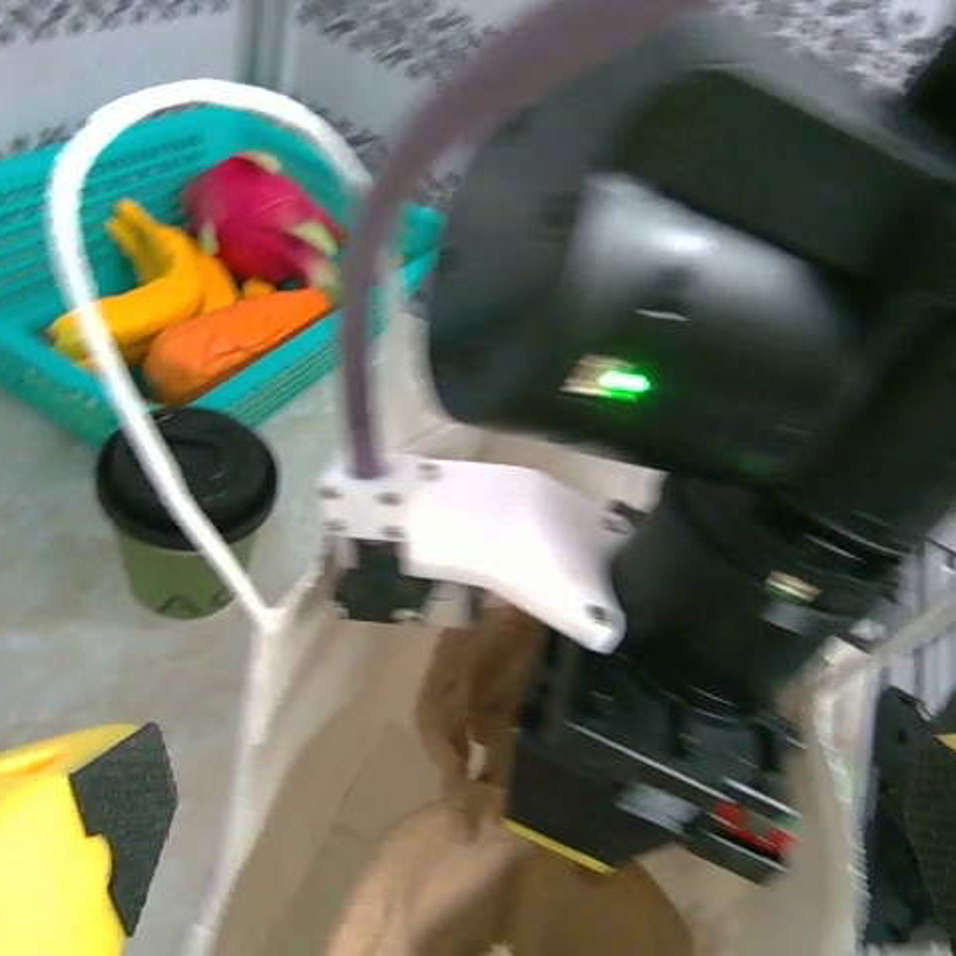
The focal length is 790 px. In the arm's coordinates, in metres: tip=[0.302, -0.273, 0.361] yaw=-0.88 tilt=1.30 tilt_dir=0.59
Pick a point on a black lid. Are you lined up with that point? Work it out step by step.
Black lid: at (222, 457)
Spot straight below the gripper: below the picture
Gap right in the picture ≈ -0.100 m
Gap up in the picture ≈ 0.257 m
Picture right, in the arm's axes = (cos(yaw), sin(yaw)) = (cos(-0.88), sin(-0.88)) = (0.637, -0.771)
Picture up, in the arm's axes = (-sin(yaw), cos(yaw)) = (0.771, 0.637)
Move = gap right · picture right + gap up · picture up = -0.100 · (0.637, -0.771) + 0.257 · (0.771, 0.637) = (0.134, 0.241) m
New position = tip + move = (0.302, -0.273) + (0.134, 0.241) = (0.436, -0.032) m
Length of the move = √(0.134² + 0.241²) = 0.276 m
Lined up (within 0.02 m)? 0.276 ≥ 0.02, so no
